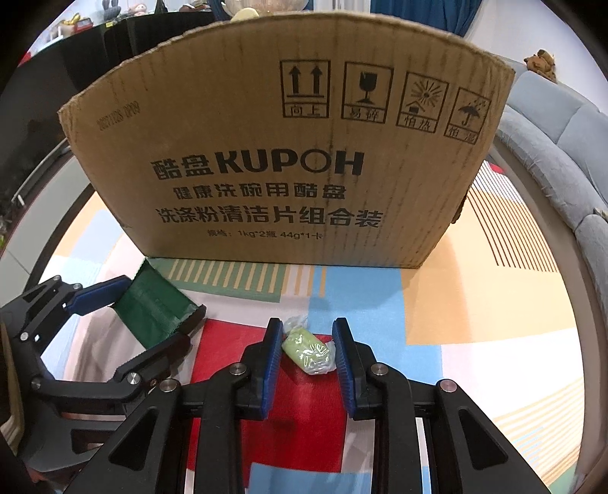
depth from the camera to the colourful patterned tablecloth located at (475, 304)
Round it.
15 cm
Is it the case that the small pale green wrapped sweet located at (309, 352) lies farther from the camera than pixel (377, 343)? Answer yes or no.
no
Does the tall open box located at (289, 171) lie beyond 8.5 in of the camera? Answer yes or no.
no
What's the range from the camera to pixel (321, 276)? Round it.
16 cm
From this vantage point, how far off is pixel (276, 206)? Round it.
12 cm
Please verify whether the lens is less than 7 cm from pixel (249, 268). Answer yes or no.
no
